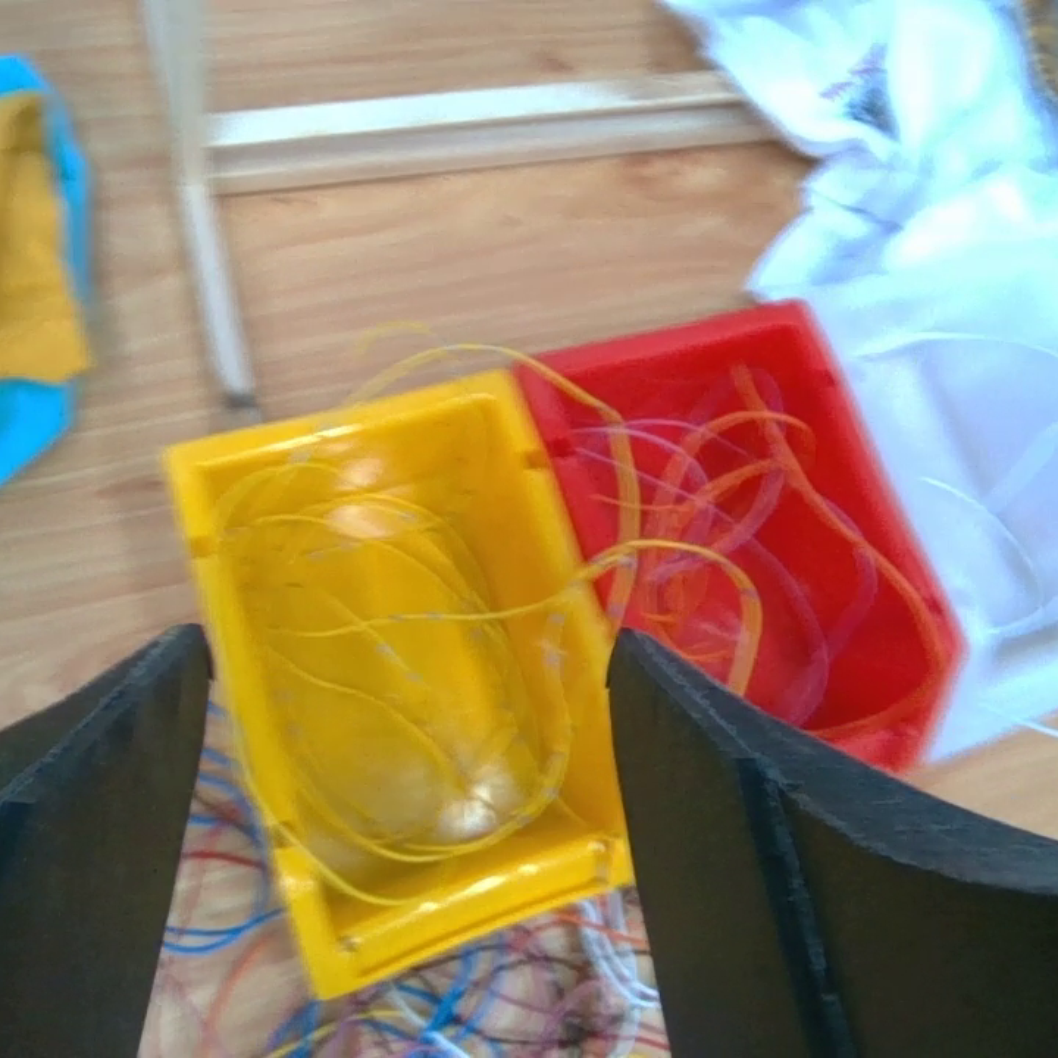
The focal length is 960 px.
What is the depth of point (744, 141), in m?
0.461
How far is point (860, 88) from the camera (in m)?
0.417
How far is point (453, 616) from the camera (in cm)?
37.6
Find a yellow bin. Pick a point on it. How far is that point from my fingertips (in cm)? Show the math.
Where the fingertips would meet: at (408, 660), depth ≈ 14.9 cm
Yellow bin: at (400, 729), depth ≈ 36.2 cm
Ahead = object depth - fingertip depth = 36.2 - 14.9 = 21.3 cm
Right of the fingertips ≈ -0.4 cm
Down from the fingertips ≈ 5.4 cm
Distance = √(ahead² + right² + down²) = √(21.3² + (-0.4)² + 5.4²) = 22.0 cm
